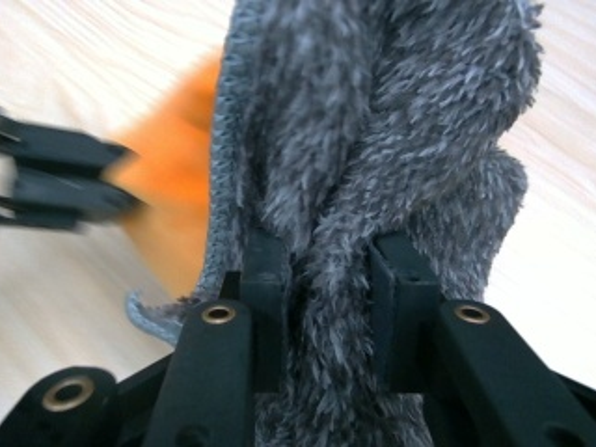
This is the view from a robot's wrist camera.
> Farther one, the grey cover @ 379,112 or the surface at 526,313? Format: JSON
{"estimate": "surface at 526,313"}
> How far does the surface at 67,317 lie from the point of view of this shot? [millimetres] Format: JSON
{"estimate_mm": 215}
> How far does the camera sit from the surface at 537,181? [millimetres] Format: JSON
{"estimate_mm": 255}
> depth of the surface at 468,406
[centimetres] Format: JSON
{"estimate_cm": 5.6}
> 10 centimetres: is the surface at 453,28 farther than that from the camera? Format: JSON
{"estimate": false}
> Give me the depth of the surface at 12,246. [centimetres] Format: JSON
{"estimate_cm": 23.1}
